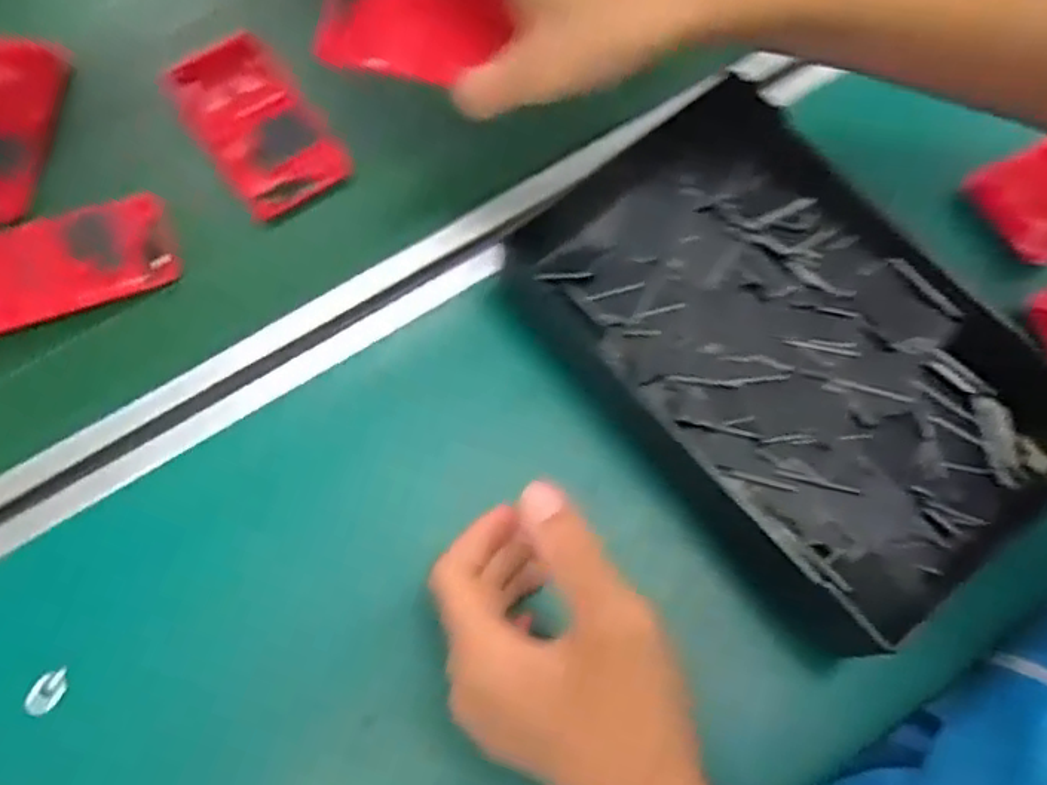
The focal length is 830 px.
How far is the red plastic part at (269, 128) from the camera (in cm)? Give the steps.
Opposite edges: (201, 49), (311, 201)
Actual size ≈ 11.1 cm
Apparent size = sqrt((311 - 201)^2 + (201 - 49)^2) = 188 px
Distance = focal length * actual size / apparent size = 830 * 11.1 / 188 = 49.0 cm
